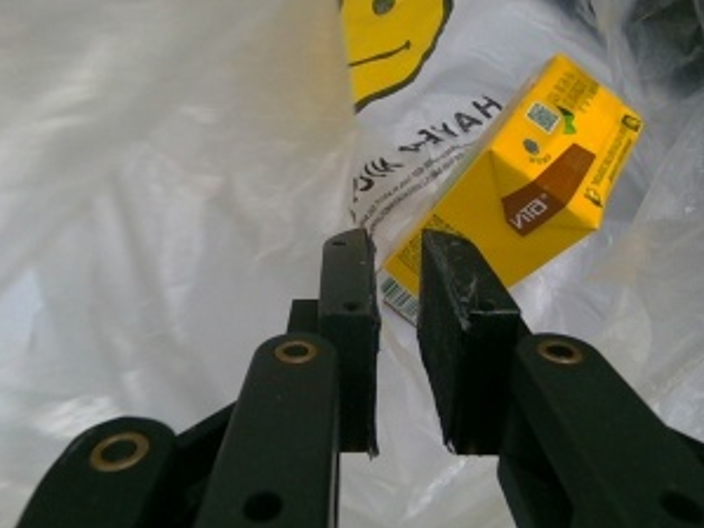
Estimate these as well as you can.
lens-to-point at (123,41) distance ... 27.0 cm
the point at (283,194) distance to camera ... 25.0 cm
range the point at (147,93) to the point at (283,194) ... 8.9 cm
the point at (125,5)–the point at (123,41) distance ... 2.8 cm
lens-to-point at (125,5) distance ... 28.2 cm
more distant: the point at (474,291) or the point at (97,24) ... the point at (97,24)
3D dist the point at (474,291) to the point at (97,24) ... 27.7 cm
